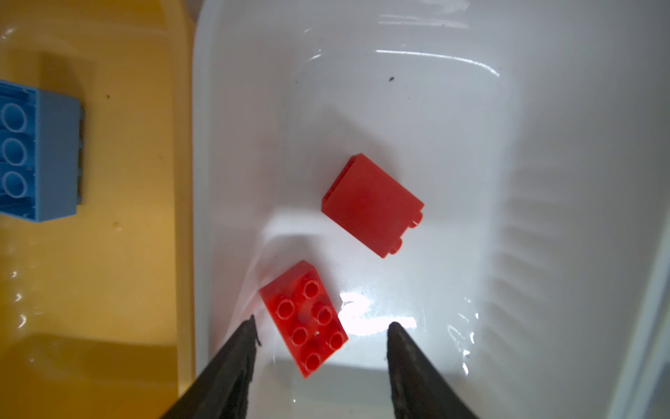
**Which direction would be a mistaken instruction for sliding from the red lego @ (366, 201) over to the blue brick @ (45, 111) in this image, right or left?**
right

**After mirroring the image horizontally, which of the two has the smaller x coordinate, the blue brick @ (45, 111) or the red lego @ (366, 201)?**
the red lego

